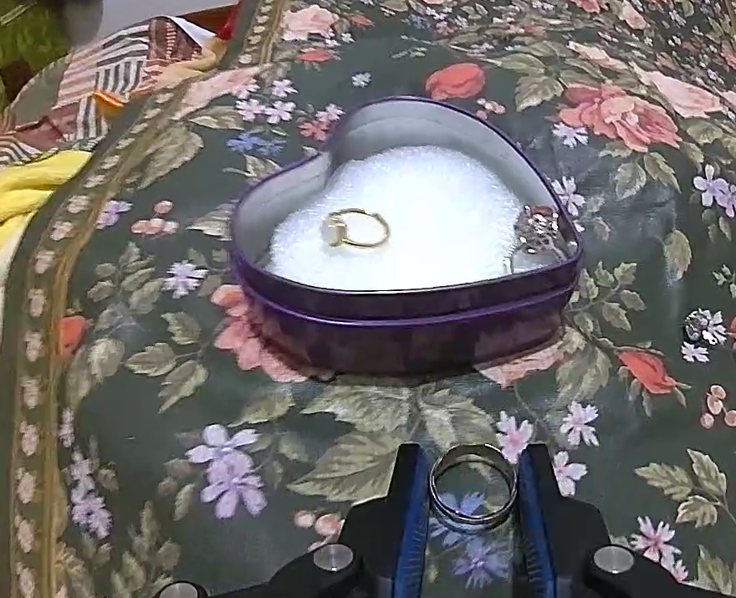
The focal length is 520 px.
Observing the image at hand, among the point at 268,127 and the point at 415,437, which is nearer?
the point at 415,437

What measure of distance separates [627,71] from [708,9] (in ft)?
1.833

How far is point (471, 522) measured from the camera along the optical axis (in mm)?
113

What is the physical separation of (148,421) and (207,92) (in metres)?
0.189

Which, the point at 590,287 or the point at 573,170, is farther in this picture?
the point at 573,170

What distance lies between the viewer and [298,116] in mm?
231

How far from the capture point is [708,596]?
57 millimetres

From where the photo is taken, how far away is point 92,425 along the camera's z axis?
0.455ft

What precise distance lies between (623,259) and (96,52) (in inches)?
39.12

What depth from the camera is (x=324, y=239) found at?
0.152m

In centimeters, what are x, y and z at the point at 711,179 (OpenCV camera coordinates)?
(13.8, -5.3, 17.3)

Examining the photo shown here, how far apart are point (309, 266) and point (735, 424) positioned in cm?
13.7

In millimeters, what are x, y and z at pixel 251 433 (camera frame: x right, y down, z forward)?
(-32, 35, 134)

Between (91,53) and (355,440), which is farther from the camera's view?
(91,53)

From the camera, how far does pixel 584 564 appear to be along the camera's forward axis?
0.072m

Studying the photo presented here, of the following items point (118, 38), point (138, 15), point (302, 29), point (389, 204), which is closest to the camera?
point (389, 204)

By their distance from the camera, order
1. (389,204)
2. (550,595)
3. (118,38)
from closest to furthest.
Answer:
(550,595), (389,204), (118,38)

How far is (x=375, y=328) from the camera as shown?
130mm

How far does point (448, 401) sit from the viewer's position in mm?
140

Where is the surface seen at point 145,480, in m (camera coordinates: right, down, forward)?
(-0.062, 0.046, 0.123)

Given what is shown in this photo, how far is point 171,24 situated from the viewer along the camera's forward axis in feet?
2.559

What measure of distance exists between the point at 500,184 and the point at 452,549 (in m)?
0.110
